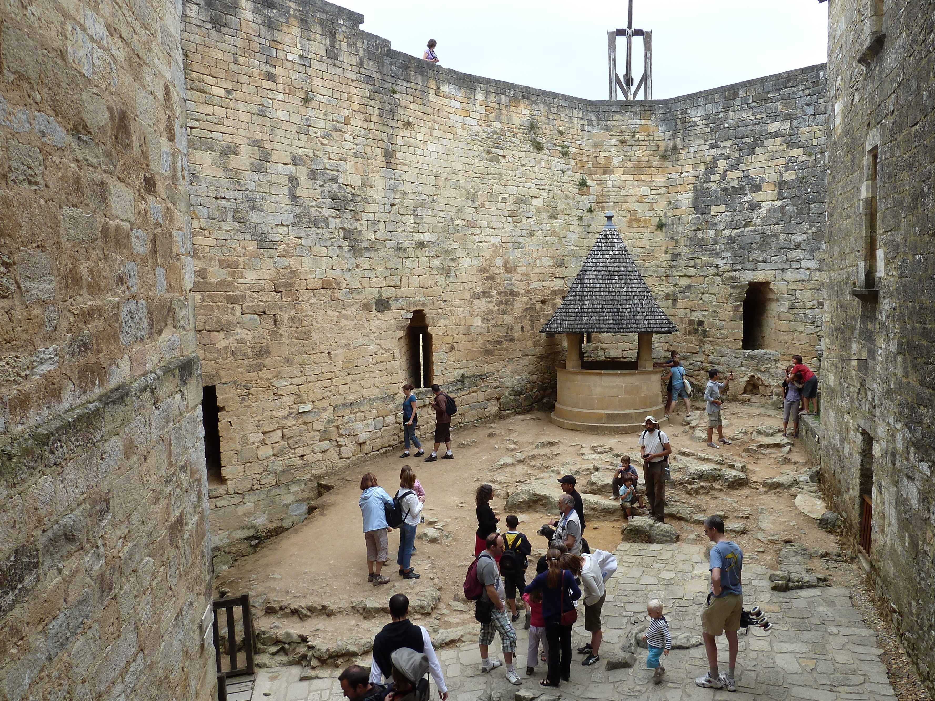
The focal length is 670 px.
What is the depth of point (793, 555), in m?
7.793
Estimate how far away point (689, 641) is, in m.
6.195
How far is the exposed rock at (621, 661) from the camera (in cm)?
589.8
